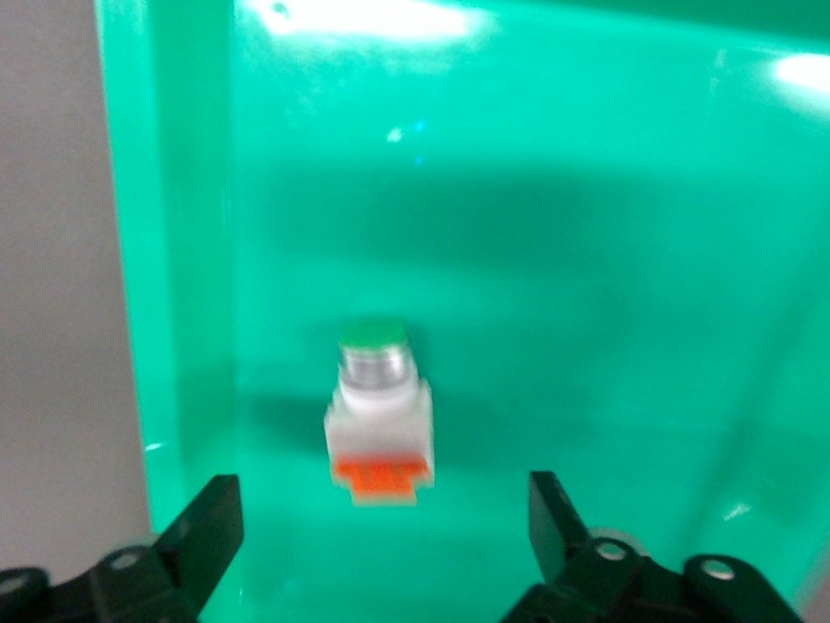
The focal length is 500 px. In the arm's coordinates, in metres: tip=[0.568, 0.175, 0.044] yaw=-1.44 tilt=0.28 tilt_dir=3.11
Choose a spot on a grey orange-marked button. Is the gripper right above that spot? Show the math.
Grey orange-marked button: pixel (379, 409)
Going straight down, the gripper lands at: (392, 468)
Gap right in the image ~ -0.004 m
Gap up in the image ~ 0.023 m
Image right, in the arm's axes = (cos(yaw), sin(yaw)) = (cos(-1.44), sin(-1.44)) = (0.130, -0.991)
Image up, in the arm's axes = (-sin(yaw), cos(yaw)) = (0.991, 0.130)
Move = gap right * image right + gap up * image up = -0.004 * (0.130, -0.991) + 0.023 * (0.991, 0.130) = (0.022, 0.007) m
New position = tip + move = (0.568, 0.175) + (0.022, 0.007) = (0.590, 0.182) m
Length of the move = sqrt(0.022**2 + 0.007**2) = 0.023 m
Lined up (within 0.02 m)? 0.023 >= 0.02, so no
